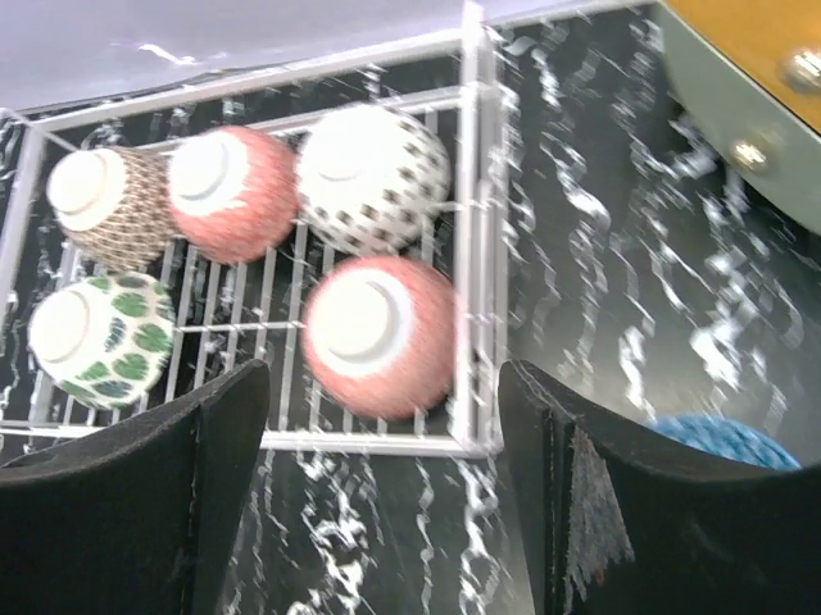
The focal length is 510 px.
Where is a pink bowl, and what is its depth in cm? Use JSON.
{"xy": [380, 332], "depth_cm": 30.0}
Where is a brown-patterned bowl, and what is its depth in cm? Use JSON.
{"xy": [107, 192], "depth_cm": 40.2}
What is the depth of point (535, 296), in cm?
38.0
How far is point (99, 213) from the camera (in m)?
0.403
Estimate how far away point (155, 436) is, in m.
0.085
